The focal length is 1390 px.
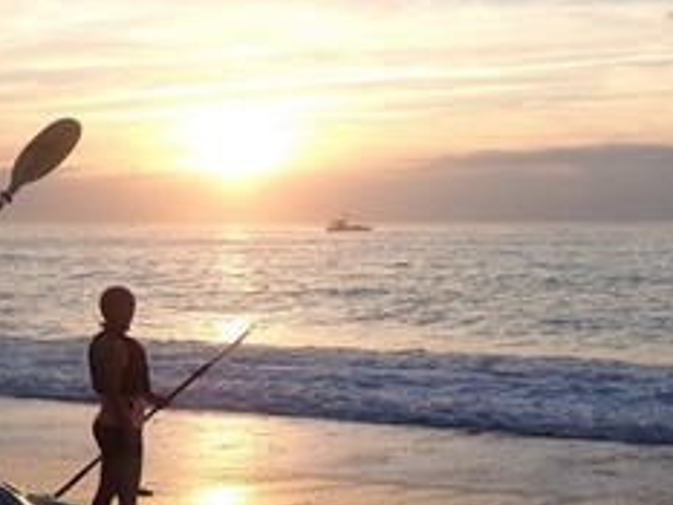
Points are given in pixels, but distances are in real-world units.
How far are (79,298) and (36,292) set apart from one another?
9.78ft

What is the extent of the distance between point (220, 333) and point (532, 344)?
7285mm

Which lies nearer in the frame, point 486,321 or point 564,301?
point 486,321

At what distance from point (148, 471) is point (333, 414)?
521 cm

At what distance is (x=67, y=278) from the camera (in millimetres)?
53462

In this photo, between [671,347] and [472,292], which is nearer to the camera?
[671,347]

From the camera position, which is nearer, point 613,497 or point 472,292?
point 613,497

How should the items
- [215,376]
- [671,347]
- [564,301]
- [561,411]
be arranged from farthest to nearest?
[564,301] → [671,347] → [215,376] → [561,411]

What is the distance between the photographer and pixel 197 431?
1552cm

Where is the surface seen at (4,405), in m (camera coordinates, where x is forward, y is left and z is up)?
(17.88, 4.29, -1.98)

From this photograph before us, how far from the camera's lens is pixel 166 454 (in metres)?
13.7

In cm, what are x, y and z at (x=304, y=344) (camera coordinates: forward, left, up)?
(2832, 65, -187)

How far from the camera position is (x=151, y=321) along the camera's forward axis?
117 feet

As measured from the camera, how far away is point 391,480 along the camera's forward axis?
41.0ft

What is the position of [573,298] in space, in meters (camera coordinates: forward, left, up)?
(41.84, -6.99, -1.35)

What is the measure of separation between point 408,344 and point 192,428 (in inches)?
526

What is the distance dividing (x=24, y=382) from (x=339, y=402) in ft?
16.2

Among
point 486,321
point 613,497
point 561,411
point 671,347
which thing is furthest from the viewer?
point 486,321

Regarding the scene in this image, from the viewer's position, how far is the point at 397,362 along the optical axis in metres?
23.0

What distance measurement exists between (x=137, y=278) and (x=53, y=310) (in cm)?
1920

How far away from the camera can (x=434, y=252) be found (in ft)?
261

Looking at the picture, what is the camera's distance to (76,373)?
2123 centimetres

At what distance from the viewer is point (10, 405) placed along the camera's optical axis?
58.8ft
